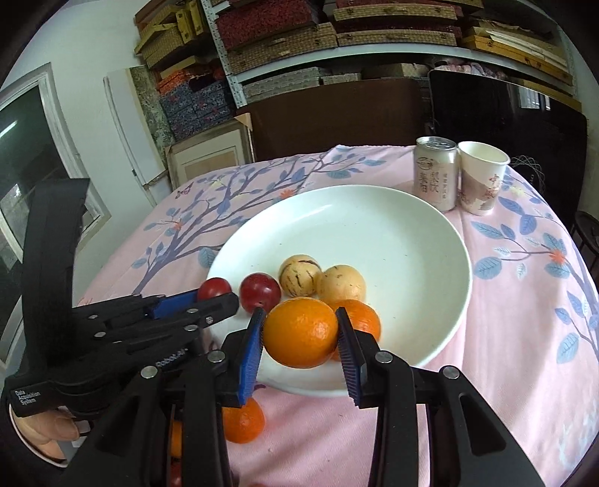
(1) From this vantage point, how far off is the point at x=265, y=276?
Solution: The point at x=265, y=276 sits about 19.8 centimetres away.
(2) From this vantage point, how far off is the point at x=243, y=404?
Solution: The point at x=243, y=404 sits about 6.1 centimetres away.
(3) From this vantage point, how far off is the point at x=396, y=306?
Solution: The point at x=396, y=306 sits about 18.4 centimetres away.
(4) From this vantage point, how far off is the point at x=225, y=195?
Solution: The point at x=225, y=195 sits about 45.3 centimetres away.
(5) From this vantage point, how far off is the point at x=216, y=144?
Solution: The point at x=216, y=144 sits about 108.5 centimetres away.
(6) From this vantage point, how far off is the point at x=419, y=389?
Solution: The point at x=419, y=389 sits about 6.1 centimetres away.
